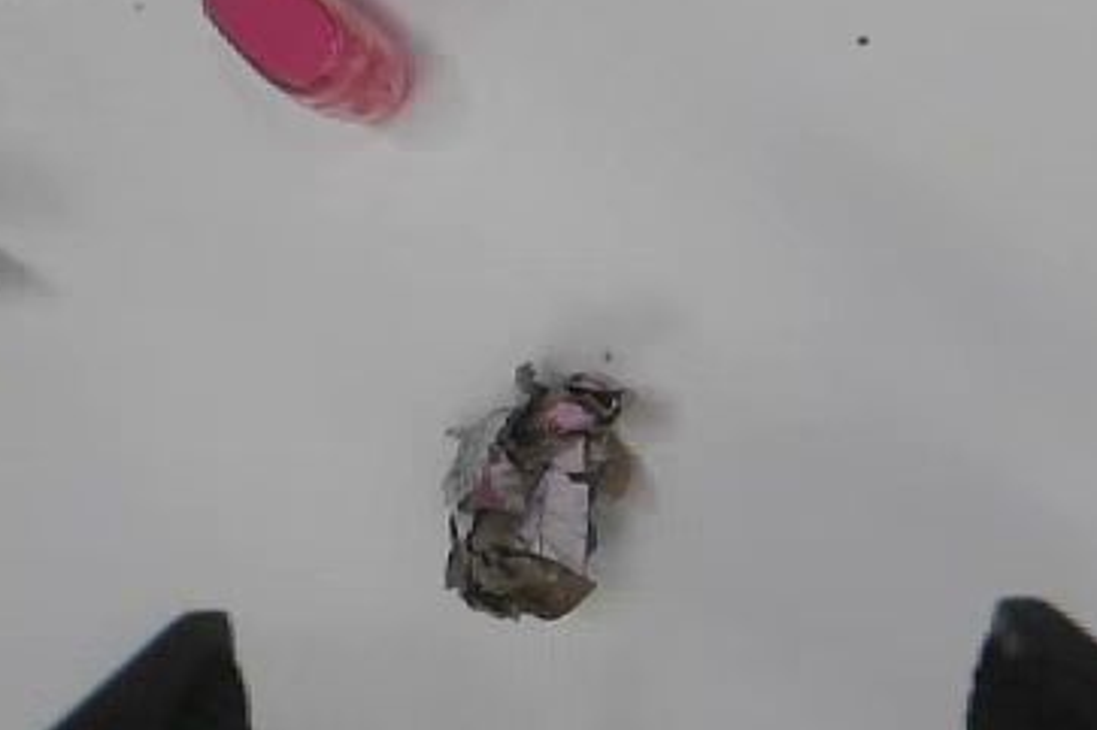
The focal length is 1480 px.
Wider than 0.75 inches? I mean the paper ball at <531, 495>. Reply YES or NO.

YES

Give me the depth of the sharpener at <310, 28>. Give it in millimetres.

276 millimetres

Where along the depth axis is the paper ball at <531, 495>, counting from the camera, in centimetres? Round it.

29 centimetres

